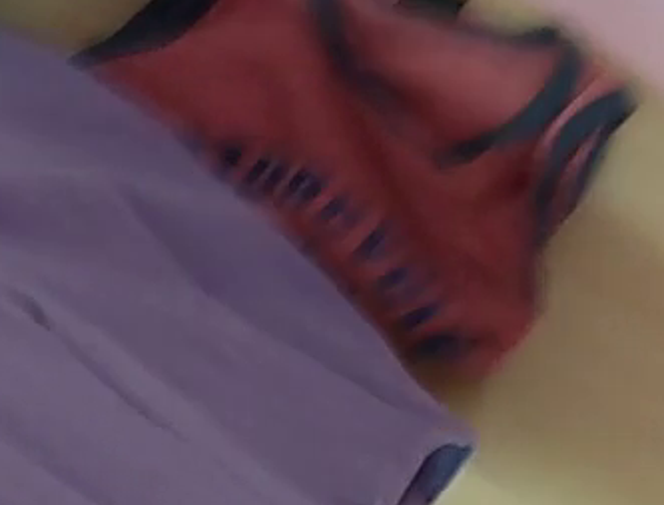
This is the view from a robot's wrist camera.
how far between the spot at [419, 244] and the spot at [625, 390]
Answer in centimeters.
Answer:
About 14.6 centimeters
how far away is the spot at [310, 180] from the camera in this shot
Answer in centimeters.
Answer:
About 44.1 centimeters
does the camera sit more than 20 centimeters from the spot at [523, 248]
(Y/N)
Answer:
Y
Has the spot at [601, 24] got more than 40 centimeters of space between it and the camera? (Y/N)
Answer:
Y
For this image, determine the depth of the spot at [419, 244]. Answer in centimeters.
Answer:
About 42.9 centimeters
Report the point-to-point distance between the spot at [310, 180] and the spot at [601, 24]. Answer in centimeters.
Answer:
About 26.1 centimeters
